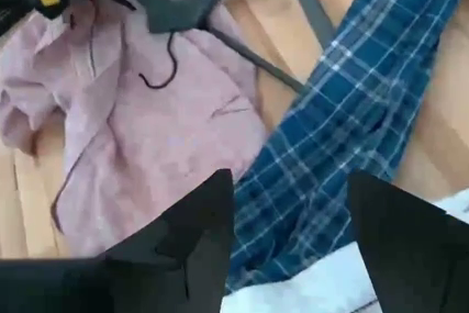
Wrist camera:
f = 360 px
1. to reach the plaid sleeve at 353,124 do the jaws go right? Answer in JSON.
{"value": true}
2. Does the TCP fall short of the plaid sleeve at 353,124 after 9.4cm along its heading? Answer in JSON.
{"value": true}
